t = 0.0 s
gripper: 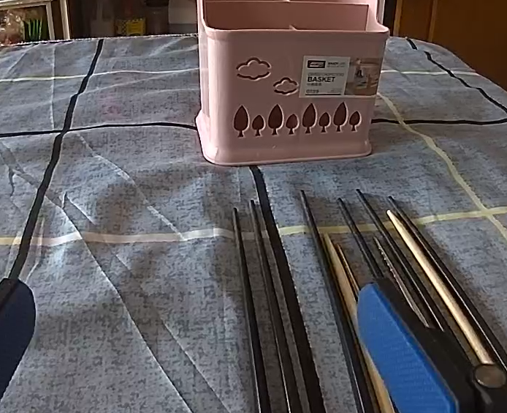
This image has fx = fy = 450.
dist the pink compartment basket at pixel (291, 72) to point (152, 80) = 21.1 cm.
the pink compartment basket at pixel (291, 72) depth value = 32.7 cm.
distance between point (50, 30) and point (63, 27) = 4.1 cm.
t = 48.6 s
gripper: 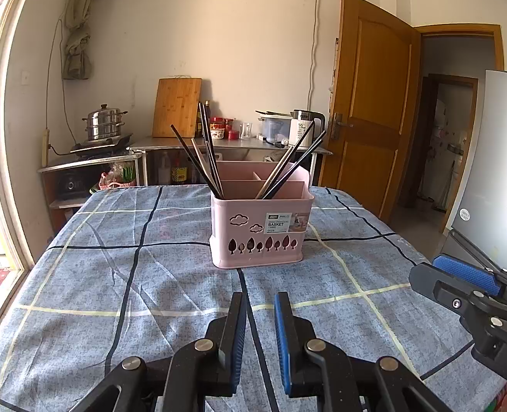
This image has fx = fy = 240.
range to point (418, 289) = 11.2 cm.
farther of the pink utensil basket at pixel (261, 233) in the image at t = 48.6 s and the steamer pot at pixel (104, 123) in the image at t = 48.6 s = The steamer pot.
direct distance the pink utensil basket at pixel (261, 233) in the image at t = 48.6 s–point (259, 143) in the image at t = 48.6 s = 122.8 cm.
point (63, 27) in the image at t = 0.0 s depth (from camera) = 118.9 cm.
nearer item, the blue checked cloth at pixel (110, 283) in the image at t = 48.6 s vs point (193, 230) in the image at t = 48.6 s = The blue checked cloth at pixel (110, 283) in the image at t = 48.6 s.
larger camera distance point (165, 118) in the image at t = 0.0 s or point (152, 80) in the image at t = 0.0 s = Point (152, 80) in the image at t = 0.0 s.
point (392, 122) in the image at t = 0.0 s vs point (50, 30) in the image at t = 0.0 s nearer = Point (392, 122) in the image at t = 0.0 s.
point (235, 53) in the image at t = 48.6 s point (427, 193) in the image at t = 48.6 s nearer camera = Point (235, 53) in the image at t = 48.6 s.
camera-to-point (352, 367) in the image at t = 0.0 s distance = 21.2 cm.
